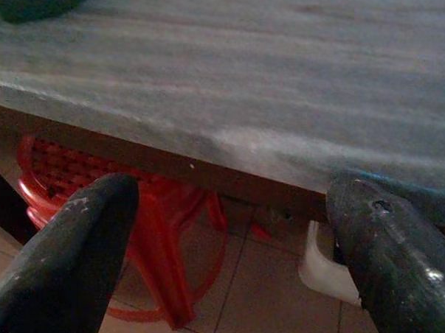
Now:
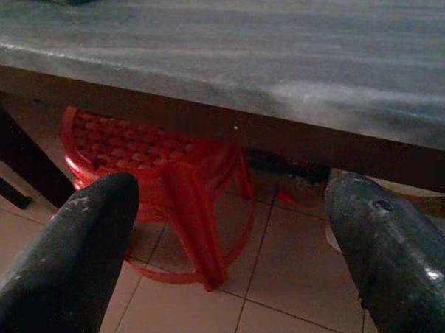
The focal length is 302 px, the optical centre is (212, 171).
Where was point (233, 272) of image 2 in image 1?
[201, 309]
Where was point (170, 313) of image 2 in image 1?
out of view
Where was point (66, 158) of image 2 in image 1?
[20, 182]
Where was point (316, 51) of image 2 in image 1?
[270, 93]
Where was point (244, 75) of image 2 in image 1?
[185, 116]
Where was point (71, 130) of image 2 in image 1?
[29, 153]
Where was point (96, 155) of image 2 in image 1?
[53, 181]
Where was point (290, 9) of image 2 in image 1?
[247, 46]
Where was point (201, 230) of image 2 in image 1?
[165, 266]
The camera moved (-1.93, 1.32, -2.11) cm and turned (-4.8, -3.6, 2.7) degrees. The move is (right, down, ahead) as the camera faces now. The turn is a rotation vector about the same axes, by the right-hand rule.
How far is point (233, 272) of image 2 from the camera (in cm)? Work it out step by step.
Match in image 1: (201, 309)
Lens distortion: small
Without the rotation = (201, 309) rotated by (4.8, 3.6, -2.7) degrees = (226, 279)
Shift in x = 226 − 233 = -7 px, too small to triangulate
Depth by eye ≈ 79.0 cm
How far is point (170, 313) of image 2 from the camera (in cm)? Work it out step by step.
Match in image 1: out of view, so can't triangulate
Depth by eye ≈ 75.4 cm
